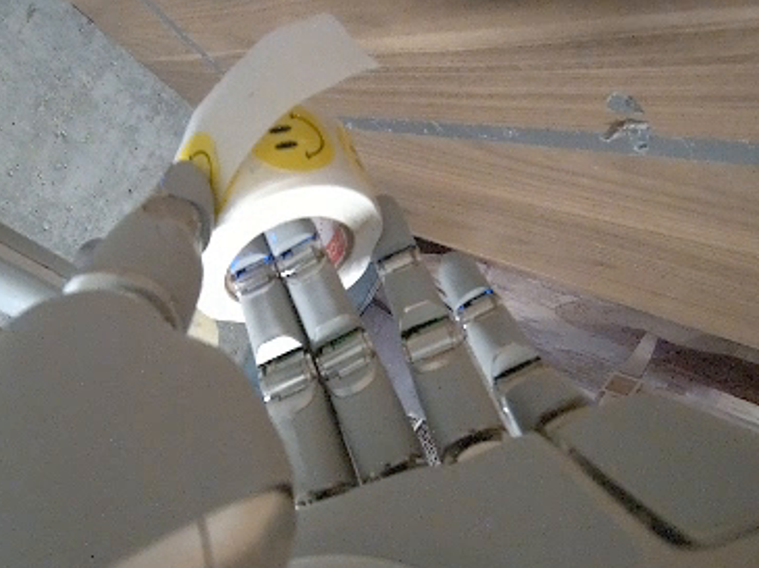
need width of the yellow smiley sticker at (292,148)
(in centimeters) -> 2.0 cm.
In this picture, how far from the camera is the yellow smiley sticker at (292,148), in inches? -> 5.4 in.
